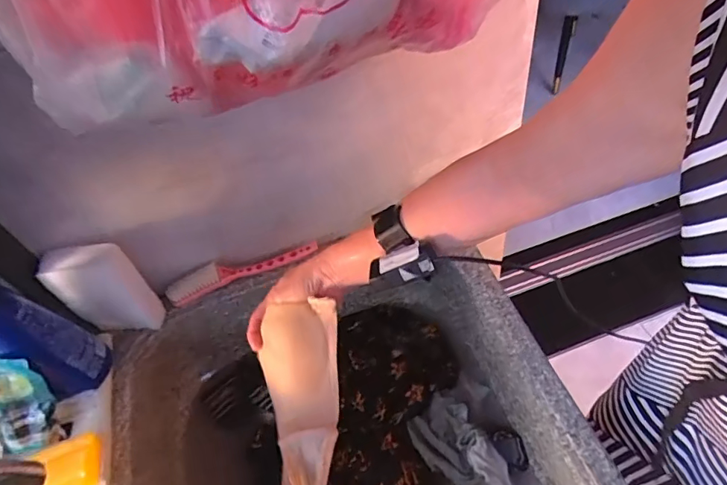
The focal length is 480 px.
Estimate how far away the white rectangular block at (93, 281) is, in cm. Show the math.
Edges: (67, 247), (150, 329)
Actual size across the view ≈ 15.1 cm
Apparent size = √((150 − 67)² + (329 − 247)²) = 117 px
Distance from the camera = focal length × actual size / apparent size = 480 × 15.1 / 117 = 61.9 cm
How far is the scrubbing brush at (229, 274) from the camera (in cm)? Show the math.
Edges: (167, 299), (315, 241)
Actual size across the view ≈ 23.3 cm
Apparent size = √((315 − 167)² + (299 − 241)²) = 159 px
Distance from the camera = focal length × actual size / apparent size = 480 × 23.3 / 159 = 70.3 cm
